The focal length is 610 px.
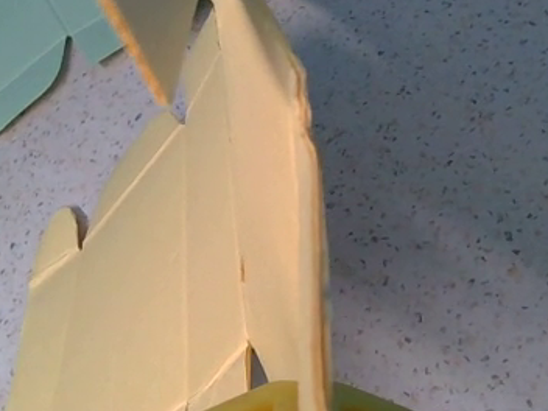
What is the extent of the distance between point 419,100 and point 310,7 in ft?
0.318

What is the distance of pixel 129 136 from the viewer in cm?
36.3

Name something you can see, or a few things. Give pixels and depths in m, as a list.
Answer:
- thin yellow panel (173, 259): 0.234 m

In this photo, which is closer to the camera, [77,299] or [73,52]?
[77,299]

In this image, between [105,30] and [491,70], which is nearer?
[491,70]

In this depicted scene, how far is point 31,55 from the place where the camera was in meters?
0.430

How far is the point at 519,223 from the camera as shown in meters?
0.258

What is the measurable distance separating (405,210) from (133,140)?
0.555ft

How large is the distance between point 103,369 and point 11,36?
0.303 m

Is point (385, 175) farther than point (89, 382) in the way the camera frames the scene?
Yes

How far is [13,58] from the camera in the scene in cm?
43.6

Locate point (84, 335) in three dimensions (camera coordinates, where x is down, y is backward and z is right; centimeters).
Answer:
(5.7, -27.1, -8.2)

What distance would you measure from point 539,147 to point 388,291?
9.4 cm

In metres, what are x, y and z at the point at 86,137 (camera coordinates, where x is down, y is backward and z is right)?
(-0.042, -0.378, -0.115)

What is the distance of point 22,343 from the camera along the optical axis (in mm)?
330

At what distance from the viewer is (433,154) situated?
28.6 centimetres

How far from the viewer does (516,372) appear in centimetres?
23.6

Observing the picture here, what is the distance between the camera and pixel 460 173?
0.278 metres
